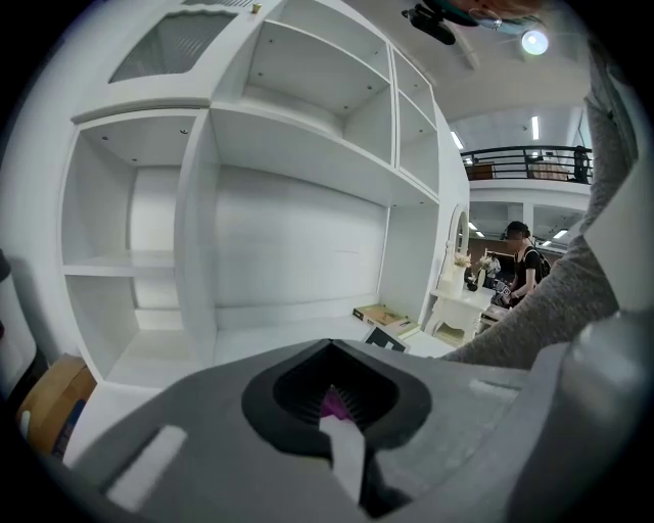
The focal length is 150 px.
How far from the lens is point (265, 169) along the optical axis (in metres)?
0.38

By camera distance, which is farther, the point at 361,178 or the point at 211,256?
the point at 361,178

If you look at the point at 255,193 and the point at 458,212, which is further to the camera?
the point at 458,212

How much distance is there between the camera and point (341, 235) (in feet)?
1.95

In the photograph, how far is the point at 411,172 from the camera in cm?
55.9

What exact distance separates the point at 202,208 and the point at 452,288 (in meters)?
1.48

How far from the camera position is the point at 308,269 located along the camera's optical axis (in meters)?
0.55

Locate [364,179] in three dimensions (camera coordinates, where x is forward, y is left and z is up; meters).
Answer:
(0.409, -0.100, 0.244)

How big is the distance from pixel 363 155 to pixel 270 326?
1.802 feet

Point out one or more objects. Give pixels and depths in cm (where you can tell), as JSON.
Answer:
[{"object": "white dressing table", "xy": [455, 307], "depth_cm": 98.3}, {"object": "person", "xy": [523, 260]}]

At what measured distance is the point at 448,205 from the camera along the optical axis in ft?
3.57

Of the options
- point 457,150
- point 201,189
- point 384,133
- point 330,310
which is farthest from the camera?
point 457,150

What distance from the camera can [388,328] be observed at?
0.52m

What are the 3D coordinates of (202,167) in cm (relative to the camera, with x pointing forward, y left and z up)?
(19.6, 22.0, 16.7)

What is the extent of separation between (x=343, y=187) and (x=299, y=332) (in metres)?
0.51

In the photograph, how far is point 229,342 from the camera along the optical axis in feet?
1.17

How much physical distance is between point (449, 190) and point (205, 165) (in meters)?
1.58

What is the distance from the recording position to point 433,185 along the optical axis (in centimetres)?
48.6
